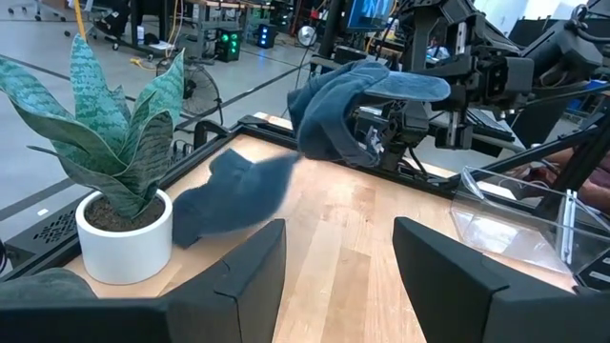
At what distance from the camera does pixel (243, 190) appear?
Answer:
448 mm
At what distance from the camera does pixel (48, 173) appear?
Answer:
1742 mm
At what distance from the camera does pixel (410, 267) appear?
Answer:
90 mm
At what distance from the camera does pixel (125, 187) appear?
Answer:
296 mm
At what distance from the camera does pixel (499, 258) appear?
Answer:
555 mm
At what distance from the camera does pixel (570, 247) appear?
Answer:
549 mm
